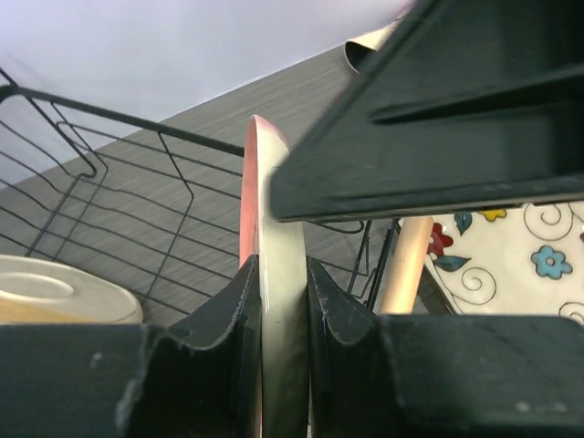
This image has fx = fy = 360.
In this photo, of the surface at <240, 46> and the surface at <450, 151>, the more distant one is the surface at <240, 46>.
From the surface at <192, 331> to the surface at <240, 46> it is 488 millimetres.
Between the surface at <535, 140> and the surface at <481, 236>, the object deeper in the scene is the surface at <481, 236>.
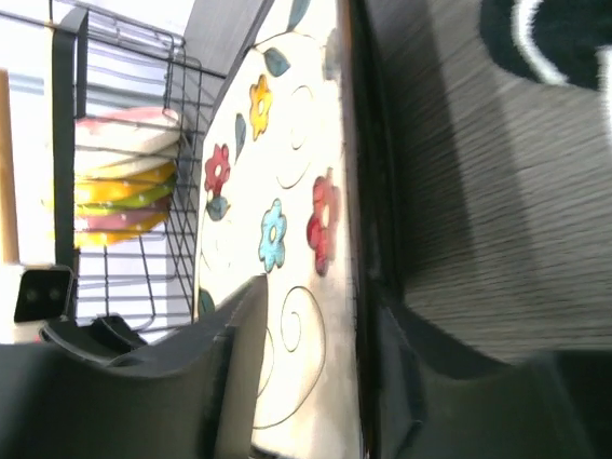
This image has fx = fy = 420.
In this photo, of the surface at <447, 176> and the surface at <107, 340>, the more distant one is the surface at <107, 340>.
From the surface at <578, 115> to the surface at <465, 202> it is 50 millimetres.
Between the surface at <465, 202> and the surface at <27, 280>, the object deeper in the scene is the surface at <27, 280>.
